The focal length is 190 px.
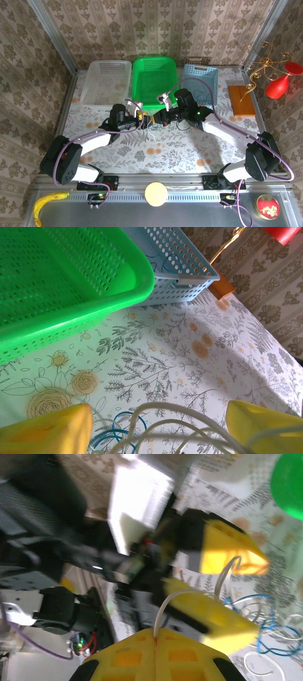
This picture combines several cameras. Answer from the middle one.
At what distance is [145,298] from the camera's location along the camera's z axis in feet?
0.674

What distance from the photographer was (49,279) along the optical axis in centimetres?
26.8

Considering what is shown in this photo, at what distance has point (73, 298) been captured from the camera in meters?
0.271

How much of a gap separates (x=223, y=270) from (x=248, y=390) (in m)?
0.465

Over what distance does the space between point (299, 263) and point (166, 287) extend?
0.475m

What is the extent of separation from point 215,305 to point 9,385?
455 mm

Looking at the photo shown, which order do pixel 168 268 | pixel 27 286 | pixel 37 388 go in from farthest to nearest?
pixel 168 268, pixel 27 286, pixel 37 388

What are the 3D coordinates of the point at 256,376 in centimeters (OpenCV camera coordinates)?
(22.7, 7.6, 40.7)

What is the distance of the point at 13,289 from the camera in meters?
0.234

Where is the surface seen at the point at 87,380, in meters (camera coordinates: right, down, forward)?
(-0.073, 0.045, 0.221)

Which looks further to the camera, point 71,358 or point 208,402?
point 208,402

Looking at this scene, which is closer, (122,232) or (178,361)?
(122,232)

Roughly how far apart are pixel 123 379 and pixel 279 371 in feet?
1.390

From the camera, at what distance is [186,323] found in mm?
384

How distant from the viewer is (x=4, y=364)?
0.617ft

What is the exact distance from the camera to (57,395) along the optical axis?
196 mm

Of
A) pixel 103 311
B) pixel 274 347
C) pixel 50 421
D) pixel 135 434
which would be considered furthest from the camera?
pixel 274 347

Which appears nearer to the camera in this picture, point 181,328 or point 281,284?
point 181,328

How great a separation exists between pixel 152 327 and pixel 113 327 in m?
0.072

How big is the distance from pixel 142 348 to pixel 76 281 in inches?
5.55

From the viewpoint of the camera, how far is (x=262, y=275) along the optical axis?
0.603 m

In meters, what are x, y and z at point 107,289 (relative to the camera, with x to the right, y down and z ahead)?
(-0.063, -0.074, 0.278)

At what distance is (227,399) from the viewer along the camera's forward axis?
1.049 feet
